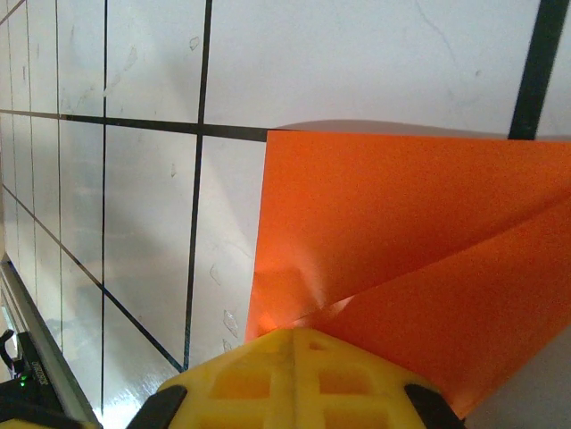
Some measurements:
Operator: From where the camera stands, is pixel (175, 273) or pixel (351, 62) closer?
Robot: Pixel (351, 62) is nearer the lens.
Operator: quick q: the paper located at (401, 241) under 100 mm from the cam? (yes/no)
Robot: yes
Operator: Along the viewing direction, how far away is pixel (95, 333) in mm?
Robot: About 233 mm from the camera.
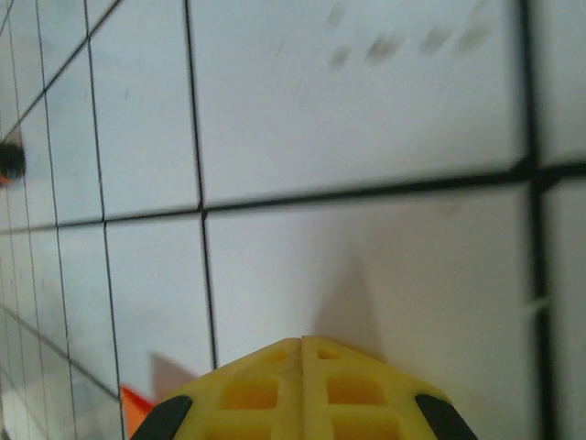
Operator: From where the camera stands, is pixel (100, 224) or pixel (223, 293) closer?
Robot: Pixel (223, 293) is nearer the lens.
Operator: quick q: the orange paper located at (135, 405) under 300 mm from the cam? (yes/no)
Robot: yes
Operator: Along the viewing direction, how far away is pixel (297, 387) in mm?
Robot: About 66 mm from the camera.
